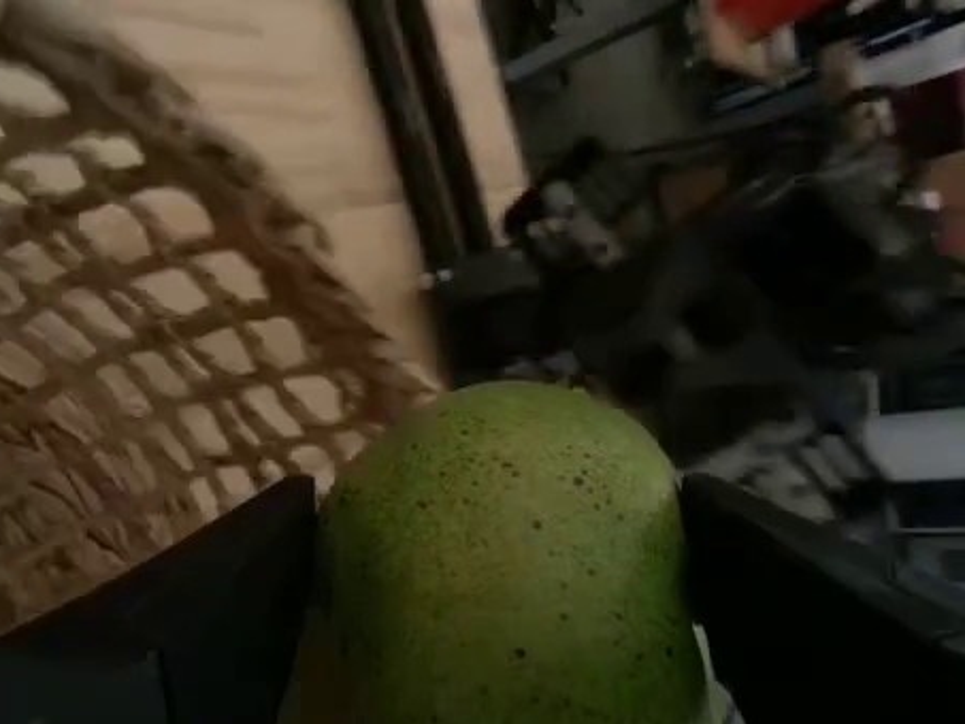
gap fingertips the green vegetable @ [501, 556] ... 2.5 centimetres
